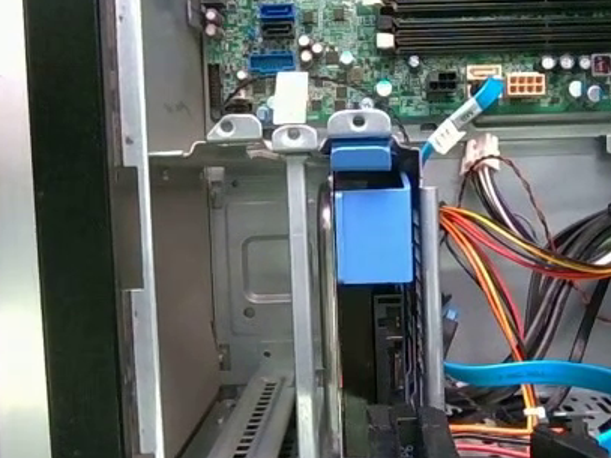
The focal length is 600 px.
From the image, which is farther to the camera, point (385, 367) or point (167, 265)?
point (167, 265)

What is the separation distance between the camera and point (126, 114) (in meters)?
0.160

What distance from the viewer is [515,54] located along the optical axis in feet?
0.960

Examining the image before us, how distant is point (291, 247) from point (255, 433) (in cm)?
11.4

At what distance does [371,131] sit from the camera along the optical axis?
162mm

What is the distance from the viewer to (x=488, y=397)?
0.256m

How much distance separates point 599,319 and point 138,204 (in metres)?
0.262

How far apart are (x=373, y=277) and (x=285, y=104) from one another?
0.105m

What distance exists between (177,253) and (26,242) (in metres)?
0.126

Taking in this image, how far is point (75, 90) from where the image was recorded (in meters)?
0.154

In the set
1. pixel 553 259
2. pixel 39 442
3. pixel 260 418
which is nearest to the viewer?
pixel 553 259

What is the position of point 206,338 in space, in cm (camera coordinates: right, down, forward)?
(-4.9, 5.4, 30.5)

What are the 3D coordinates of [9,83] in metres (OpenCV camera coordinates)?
(-0.161, -0.080, 0.338)

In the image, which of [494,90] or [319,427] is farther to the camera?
[494,90]

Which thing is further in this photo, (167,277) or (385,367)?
(167,277)

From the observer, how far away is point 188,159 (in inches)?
7.75

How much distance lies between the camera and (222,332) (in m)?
0.334

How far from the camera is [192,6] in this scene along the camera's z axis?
0.294 metres

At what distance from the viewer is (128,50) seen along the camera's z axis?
0.159 metres

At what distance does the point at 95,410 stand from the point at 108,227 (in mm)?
48

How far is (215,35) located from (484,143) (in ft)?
0.485

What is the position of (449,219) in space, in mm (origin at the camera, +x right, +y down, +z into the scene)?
(66, -4, 269)

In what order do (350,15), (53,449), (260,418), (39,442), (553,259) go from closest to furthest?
(53,449), (553,259), (260,418), (350,15), (39,442)
